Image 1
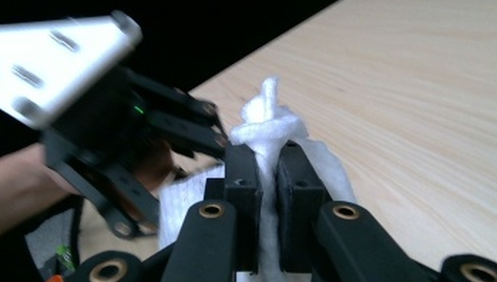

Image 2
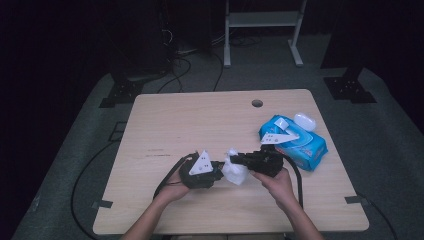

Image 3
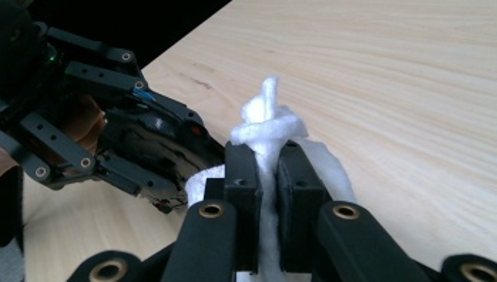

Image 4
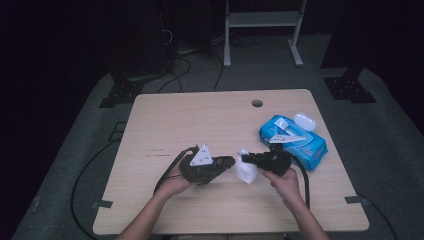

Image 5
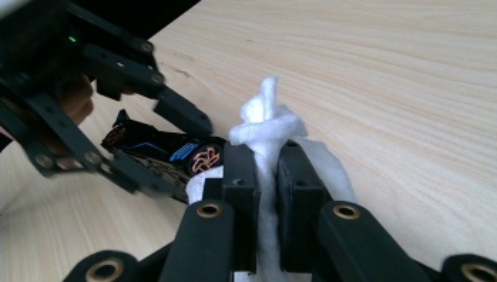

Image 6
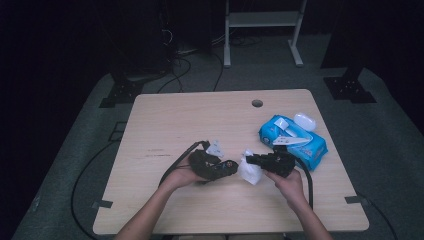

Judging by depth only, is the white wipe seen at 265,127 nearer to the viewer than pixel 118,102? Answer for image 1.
Yes.
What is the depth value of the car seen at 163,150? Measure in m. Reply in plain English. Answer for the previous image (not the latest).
The depth of the car seen at 163,150 is 0.177 m.
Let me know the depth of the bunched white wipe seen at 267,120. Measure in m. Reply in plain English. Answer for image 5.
The bunched white wipe seen at 267,120 has a depth from the camera of 0.106 m.
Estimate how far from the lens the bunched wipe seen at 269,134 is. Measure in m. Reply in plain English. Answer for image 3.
The range from the camera to the bunched wipe seen at 269,134 is 0.098 m.
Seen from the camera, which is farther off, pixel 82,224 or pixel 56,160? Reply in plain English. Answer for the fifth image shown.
Of pixel 82,224 and pixel 56,160, the one farther from the camera is pixel 82,224.
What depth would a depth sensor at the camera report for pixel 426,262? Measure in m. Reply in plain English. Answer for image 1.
Looking through the camera, pixel 426,262 is about 0.201 m away.
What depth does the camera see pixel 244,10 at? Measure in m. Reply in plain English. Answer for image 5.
As far as I can tell, pixel 244,10 is 0.443 m from the camera.
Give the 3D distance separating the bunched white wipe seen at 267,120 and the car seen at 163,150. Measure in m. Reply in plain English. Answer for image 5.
The bunched white wipe seen at 267,120 and the car seen at 163,150 are 0.092 m apart.
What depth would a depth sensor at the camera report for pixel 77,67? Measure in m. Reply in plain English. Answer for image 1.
The camera depth at pixel 77,67 is 0.119 m.
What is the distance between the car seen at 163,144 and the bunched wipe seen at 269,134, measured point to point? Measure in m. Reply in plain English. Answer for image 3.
A string stretched from the car seen at 163,144 to the bunched wipe seen at 269,134 would measure 0.077 m.
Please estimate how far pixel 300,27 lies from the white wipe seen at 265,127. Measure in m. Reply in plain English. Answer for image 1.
Measured in 3D, the distance from pixel 300,27 to the white wipe seen at 265,127 is 0.519 m.
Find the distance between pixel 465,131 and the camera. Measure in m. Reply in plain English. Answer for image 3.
The photo places pixel 465,131 at a depth of 0.202 m.
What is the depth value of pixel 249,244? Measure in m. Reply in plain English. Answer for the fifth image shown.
Pixel 249,244 has a depth from the camera of 0.078 m.
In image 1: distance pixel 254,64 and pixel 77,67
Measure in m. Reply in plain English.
The vector from pixel 254,64 to pixel 77,67 has a length of 0.416 m.
